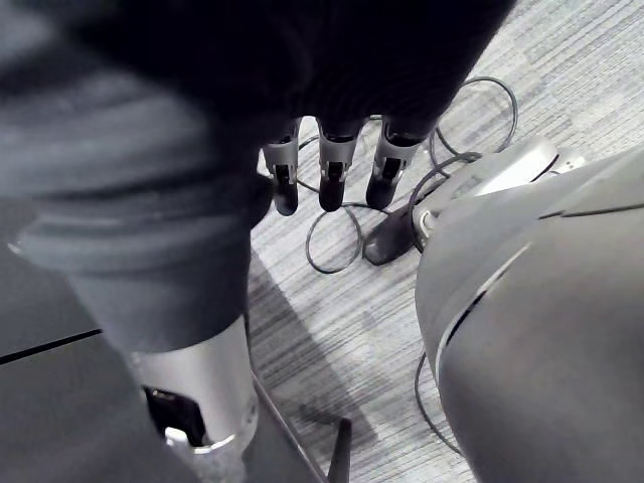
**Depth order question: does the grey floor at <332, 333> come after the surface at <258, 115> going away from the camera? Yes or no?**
Yes

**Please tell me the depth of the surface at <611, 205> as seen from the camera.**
Approx. 9.1 centimetres

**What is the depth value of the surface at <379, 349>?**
Approx. 59.5 centimetres

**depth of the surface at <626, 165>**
Approx. 10.4 centimetres

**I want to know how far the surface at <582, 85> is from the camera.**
Approx. 47.3 centimetres

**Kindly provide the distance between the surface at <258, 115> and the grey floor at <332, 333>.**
Approx. 59.6 centimetres

